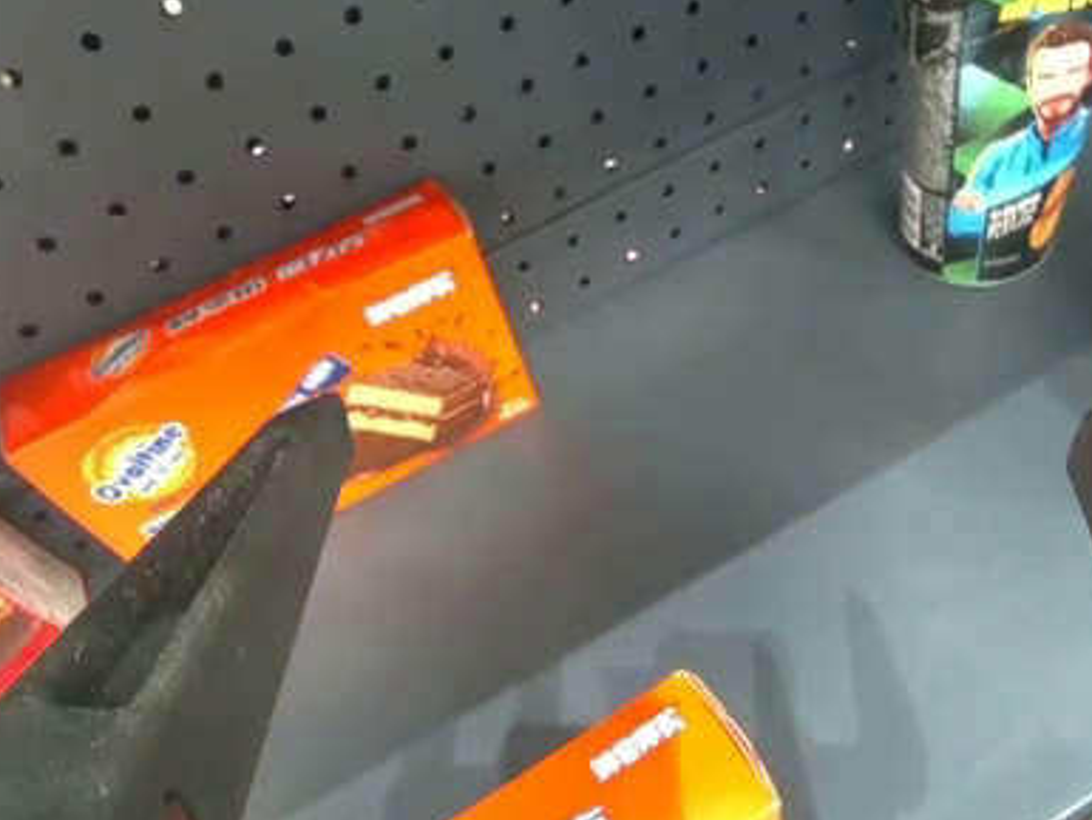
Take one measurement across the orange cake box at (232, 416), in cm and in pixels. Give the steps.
Actual size ≈ 17.6 cm
Edges: (52, 502), (496, 291)
Apparent size = √((496 - 52)² + (502 - 291)²) = 492 px
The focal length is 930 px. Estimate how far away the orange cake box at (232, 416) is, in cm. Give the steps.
Depth = focal length × actual size / apparent size = 930 × 17.6 / 492 = 33.3 cm
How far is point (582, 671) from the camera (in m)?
0.342
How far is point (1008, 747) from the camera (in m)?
0.307
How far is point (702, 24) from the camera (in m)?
0.372
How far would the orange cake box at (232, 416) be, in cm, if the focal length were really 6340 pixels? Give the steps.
Depth = focal length × actual size / apparent size = 6340 × 17.6 / 492 = 226.8 cm
